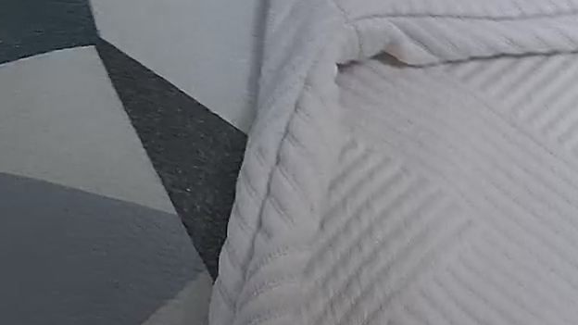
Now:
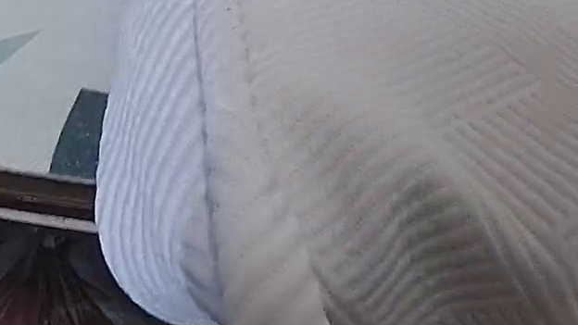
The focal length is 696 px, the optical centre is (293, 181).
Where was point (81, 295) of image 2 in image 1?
out of view
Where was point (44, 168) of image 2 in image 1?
out of view
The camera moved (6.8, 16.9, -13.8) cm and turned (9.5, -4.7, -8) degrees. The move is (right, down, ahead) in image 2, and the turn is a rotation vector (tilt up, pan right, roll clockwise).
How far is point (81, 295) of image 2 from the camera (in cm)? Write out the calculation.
Same point in image 1: out of view, so can't triangulate
Estimated depth: about 69.2 cm
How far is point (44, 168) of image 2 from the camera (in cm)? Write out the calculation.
Same point in image 1: out of view, so can't triangulate
Estimated depth: about 18.9 cm
